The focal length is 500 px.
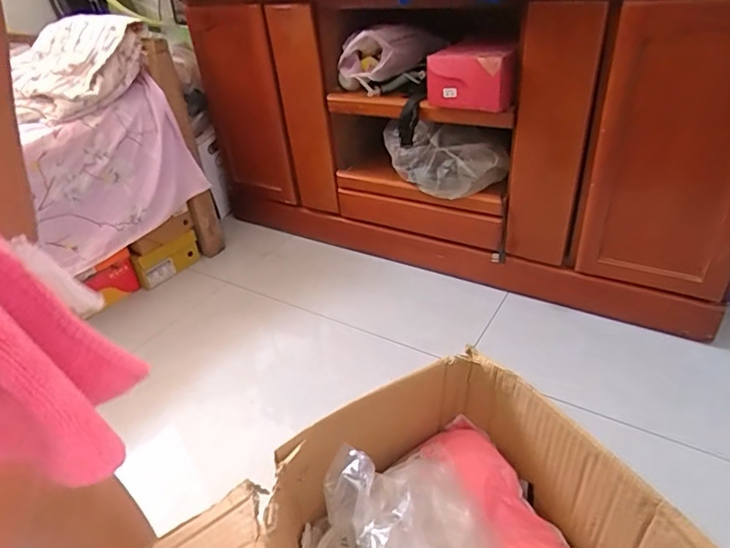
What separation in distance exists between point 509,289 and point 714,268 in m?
0.483

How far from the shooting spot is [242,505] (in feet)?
1.381

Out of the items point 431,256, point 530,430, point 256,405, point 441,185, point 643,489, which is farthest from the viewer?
point 256,405

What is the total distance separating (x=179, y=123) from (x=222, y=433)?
1.456 m

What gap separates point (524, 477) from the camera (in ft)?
1.824

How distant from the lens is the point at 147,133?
1396 mm

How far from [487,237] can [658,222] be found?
1.326 ft

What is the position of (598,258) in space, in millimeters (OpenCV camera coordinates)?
(590, -40, 1251)

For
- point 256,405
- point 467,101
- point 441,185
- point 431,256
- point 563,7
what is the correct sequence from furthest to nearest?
point 256,405 → point 431,256 → point 441,185 → point 467,101 → point 563,7

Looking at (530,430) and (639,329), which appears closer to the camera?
(530,430)

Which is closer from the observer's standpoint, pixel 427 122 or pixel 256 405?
pixel 427 122

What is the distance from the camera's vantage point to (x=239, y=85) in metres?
1.527

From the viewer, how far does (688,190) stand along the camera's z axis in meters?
1.110

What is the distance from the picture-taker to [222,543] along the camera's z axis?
0.402 meters

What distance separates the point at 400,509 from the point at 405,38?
3.930 feet

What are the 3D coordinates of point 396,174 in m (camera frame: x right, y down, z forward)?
(0.090, -0.280, 1.404)

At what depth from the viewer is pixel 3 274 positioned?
0.152m

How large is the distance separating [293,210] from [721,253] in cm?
121.4

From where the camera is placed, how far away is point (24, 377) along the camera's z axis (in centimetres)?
14.5

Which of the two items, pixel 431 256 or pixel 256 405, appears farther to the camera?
pixel 256 405

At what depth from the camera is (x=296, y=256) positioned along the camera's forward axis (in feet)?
5.749

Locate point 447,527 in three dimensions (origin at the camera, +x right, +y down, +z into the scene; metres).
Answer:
(0.075, 0.230, 0.451)

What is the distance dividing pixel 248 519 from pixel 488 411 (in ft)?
0.941
